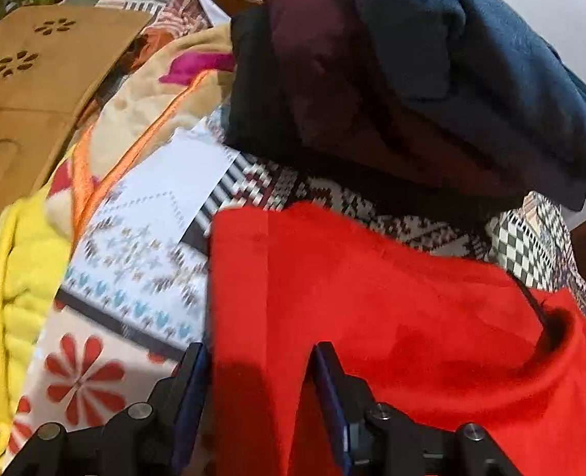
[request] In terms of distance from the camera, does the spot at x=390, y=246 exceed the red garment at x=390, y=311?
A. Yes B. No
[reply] A
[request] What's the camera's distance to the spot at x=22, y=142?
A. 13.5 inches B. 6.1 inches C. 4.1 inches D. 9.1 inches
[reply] D
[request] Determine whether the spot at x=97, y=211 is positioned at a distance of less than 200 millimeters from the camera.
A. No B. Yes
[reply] B
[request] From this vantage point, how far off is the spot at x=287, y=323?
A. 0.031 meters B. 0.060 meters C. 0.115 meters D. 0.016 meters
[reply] C
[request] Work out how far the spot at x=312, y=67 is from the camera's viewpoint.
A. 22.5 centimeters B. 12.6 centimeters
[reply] B
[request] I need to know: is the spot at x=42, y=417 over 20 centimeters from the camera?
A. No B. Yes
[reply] A
